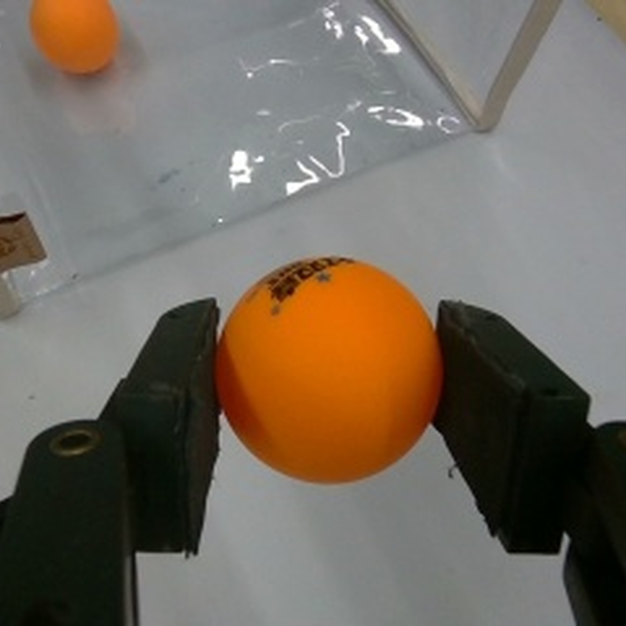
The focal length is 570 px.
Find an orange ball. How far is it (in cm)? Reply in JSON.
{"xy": [63, 45], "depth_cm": 25.6}
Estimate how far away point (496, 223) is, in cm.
26.2
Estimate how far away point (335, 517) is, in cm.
20.8
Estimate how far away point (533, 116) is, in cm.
28.9
